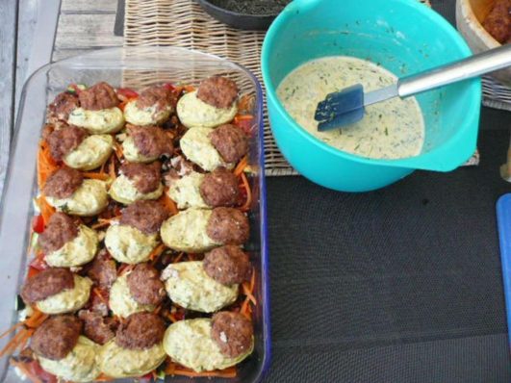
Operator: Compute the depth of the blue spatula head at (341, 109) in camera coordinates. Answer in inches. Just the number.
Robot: 28
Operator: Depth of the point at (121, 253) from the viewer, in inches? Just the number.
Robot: 27
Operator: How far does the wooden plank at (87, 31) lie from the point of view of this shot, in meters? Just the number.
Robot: 0.87
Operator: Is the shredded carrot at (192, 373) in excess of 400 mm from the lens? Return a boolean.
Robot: true
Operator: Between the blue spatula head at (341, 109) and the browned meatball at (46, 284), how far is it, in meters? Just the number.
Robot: 0.32
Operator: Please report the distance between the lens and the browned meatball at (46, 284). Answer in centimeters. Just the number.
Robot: 67
